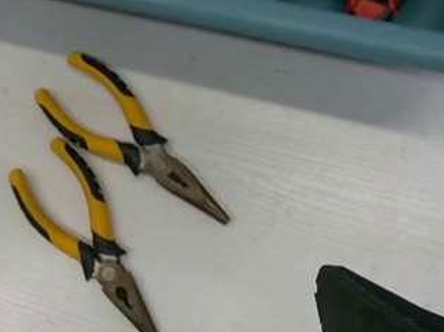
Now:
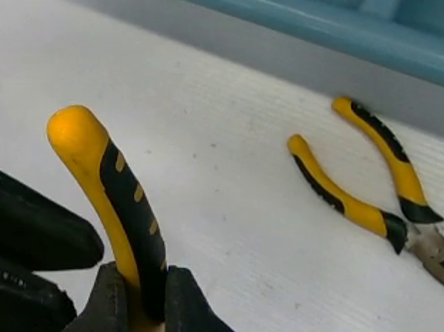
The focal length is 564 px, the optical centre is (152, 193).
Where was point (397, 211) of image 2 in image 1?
[130, 139]
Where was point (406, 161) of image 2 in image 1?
[131, 96]
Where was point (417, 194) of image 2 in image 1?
[143, 121]
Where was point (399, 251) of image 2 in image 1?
[136, 173]
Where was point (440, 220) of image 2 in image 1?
[164, 141]
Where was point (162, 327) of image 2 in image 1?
moved
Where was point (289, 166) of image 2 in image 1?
[39, 117]
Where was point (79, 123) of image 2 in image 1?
moved
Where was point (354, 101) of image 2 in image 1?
[84, 54]
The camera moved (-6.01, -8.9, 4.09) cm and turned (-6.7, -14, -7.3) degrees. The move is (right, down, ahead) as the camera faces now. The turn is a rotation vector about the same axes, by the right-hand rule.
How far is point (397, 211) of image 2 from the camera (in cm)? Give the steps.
Same point in image 1: (130, 139)
Lens distortion: small
With the camera's turn undone = (130, 139) rotated by (6.7, 14, 7.3) degrees = (282, 76)
Shift in y = 76 − 211 = -135 px
Pixels from centre = 76 − 193 = -117 px
Depth = (focal length × move down − pixels from centre × move ahead) ÷ shift = (564 × (-8.9) − (-117) × 4.09) ÷ (-135) = (-5019.6 − (-478.53)) ÷ (-135) = -4541.07 ÷ (-135) = 33.6 cm
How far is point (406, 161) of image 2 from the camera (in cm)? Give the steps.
Same point in image 1: (131, 96)
Lens distortion: small
With the camera's turn undone = (131, 96) rotated by (6.7, 14, 7.3) degrees = (289, 30)
Shift in y = 30 − 161 = -131 px
Pixels from centre = 30 − 193 = -163 px
Depth = (focal length × move down − pixels from centre × move ahead) ÷ shift = (564 × (-8.9) − (-163) × 4.09) ÷ (-131) = (-5019.6 − (-666.67)) ÷ (-131) = -4352.93 ÷ (-131) = 33.2 cm
